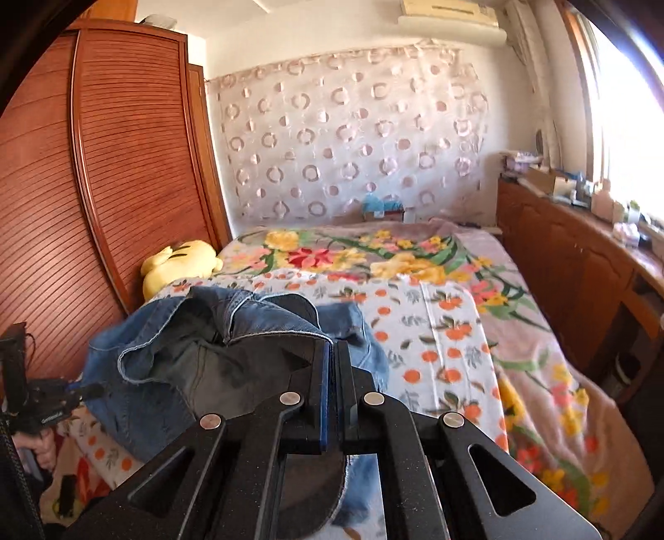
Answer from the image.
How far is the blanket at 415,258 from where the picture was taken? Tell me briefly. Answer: 104.1 cm, roughly.
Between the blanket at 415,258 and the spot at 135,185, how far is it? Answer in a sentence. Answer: It comes to 118.9 cm.
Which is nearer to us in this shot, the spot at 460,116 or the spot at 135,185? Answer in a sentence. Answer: The spot at 135,185 is closer.
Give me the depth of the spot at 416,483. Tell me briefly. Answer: 4.5 cm, roughly.
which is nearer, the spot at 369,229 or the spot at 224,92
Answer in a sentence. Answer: Pretty sure it's the spot at 369,229.
